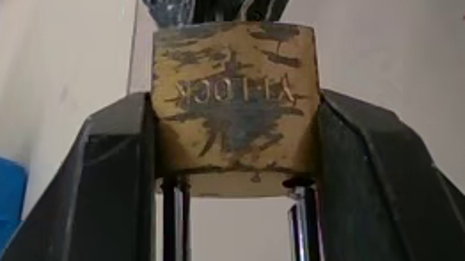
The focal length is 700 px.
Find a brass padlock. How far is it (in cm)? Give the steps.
Position in the image: (236, 96)
Edge pixels: (235, 23), (235, 196)
Size in pixels = 196 − 23 = 173 px
Real size ≈ 2.4 cm
Distance from the camera = focal length × real size / size in pixels = 700 × 2.4 / 173 = 9.7 cm
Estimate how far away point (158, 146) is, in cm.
9.2
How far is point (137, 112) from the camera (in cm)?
8.9
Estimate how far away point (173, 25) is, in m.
0.104
